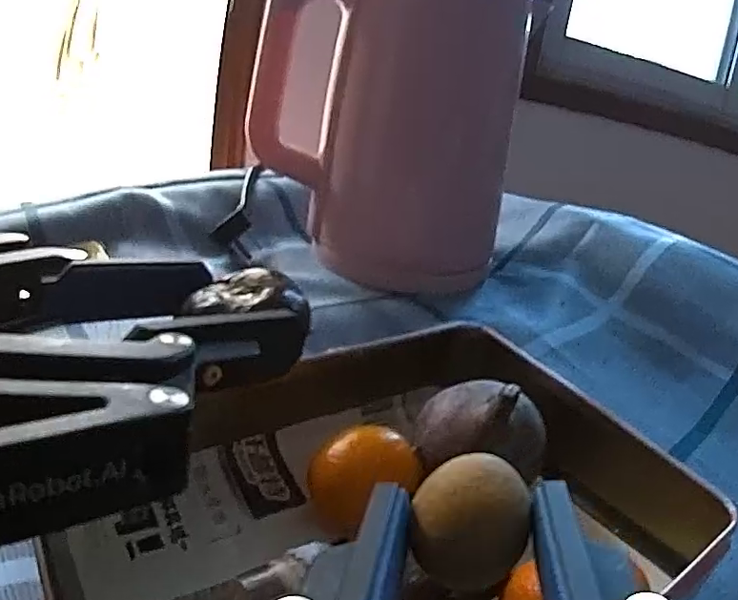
<question>Please determine how far apart the surface at (x=97, y=583) and the surface at (x=398, y=263) are.
1) 542 mm
2) 278 mm</question>
<answer>2</answer>
<question>what is distance of the surface at (x=624, y=144) to the camera
1) 1173 mm
2) 763 mm</question>
<answer>1</answer>
<question>Of the surface at (x=645, y=108) and the surface at (x=398, y=263), which is a longer way from the camera?
1) the surface at (x=398, y=263)
2) the surface at (x=645, y=108)</question>
<answer>2</answer>
<question>Any idea how far the surface at (x=133, y=401) is from the surface at (x=645, y=108)?
1) 1303 mm
2) 692 mm</question>
<answer>1</answer>
